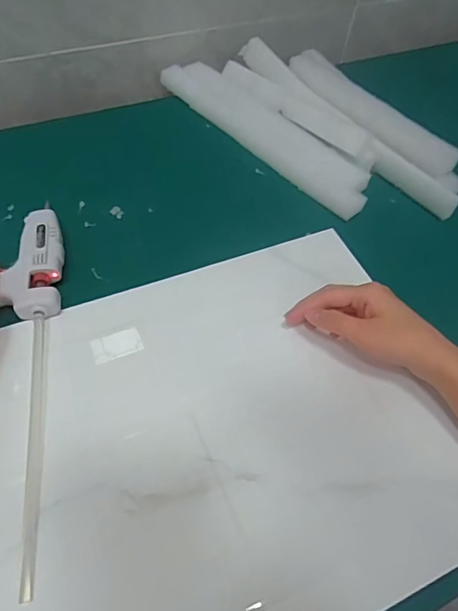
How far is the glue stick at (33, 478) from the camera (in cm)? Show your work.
Opposite edges: (43, 318), (26, 602)
Actual span: about 20.4 cm
Span in the image = sqrt((43 - 26)^2 + (602 - 318)^2) = 285 px
Focal length: about 470 px
Distance from the camera = focal length * actual span / span in the image = 470 * 20.4 / 285 = 33.6 cm
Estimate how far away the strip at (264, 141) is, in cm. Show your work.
Opposite edges: (169, 66), (365, 203)
Actual span: about 28.7 cm
Span in the image = sqrt((365 - 169)^2 + (203 - 66)^2) = 239 px
Distance from the camera = focal length * actual span / span in the image = 470 * 28.7 / 239 = 56.4 cm
